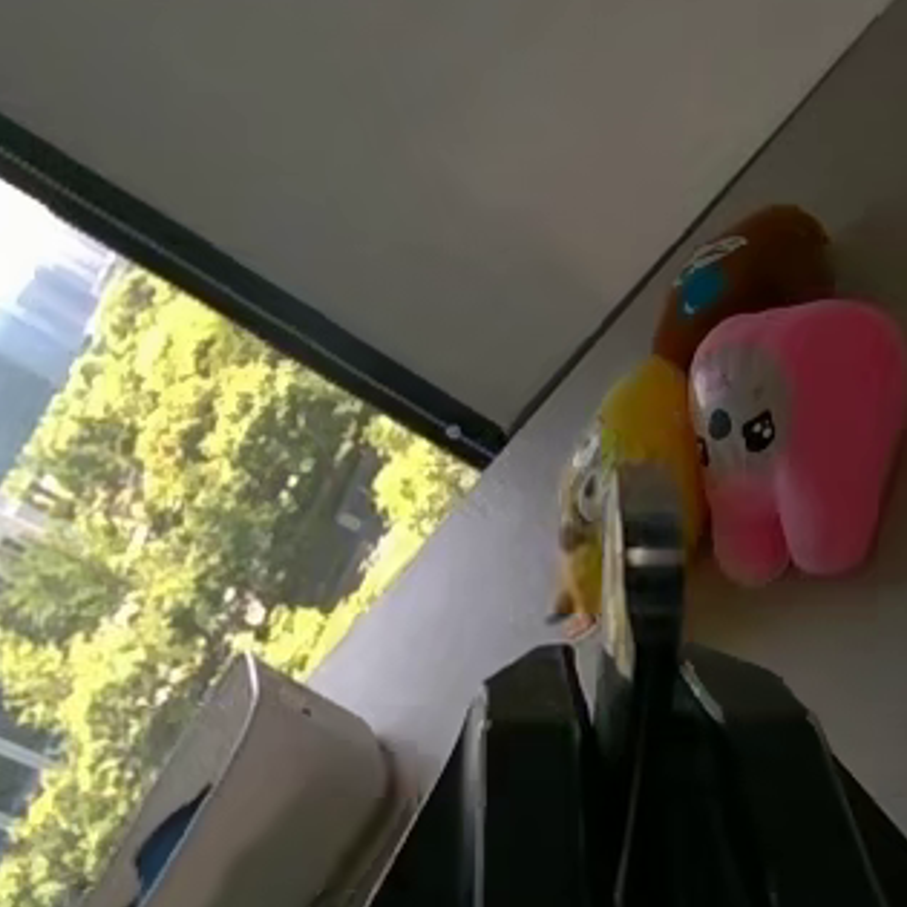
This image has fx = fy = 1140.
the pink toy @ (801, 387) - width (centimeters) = 6.8
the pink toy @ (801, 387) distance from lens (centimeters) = 35.9
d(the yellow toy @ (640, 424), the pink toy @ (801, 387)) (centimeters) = 8.0
